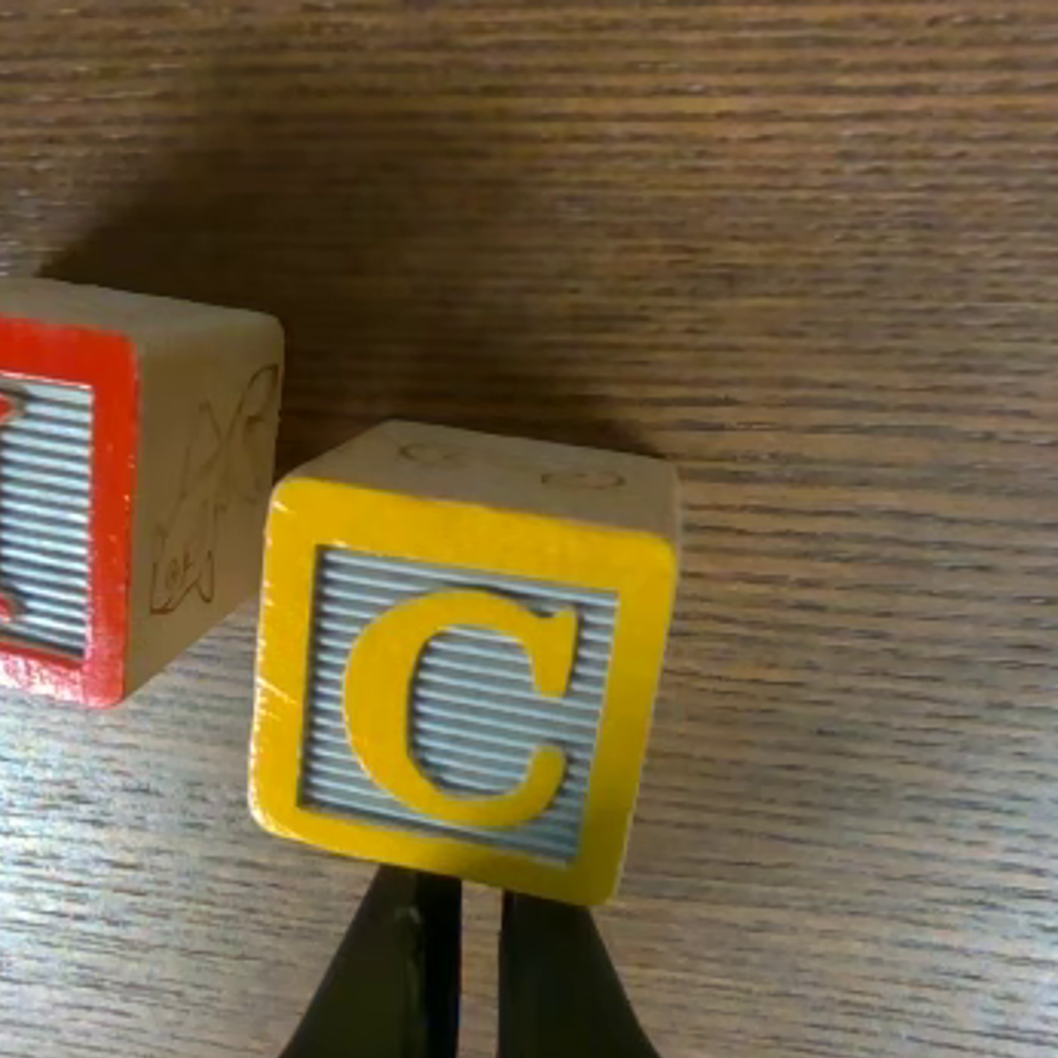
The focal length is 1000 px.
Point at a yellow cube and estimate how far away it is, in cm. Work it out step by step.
Pixel: (466, 597)
Opposite edges: (260, 622), (655, 687)
Size in the image = sqrt((655 - 260)^2 + (687 - 622)^2) = 400 px
Real size: about 3.0 cm
Depth = focal length * real size / size in the image = 1000 * 3.0 / 400 = 7.5 cm
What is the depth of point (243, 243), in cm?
9.9
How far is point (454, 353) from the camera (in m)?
0.097
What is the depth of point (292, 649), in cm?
7.6
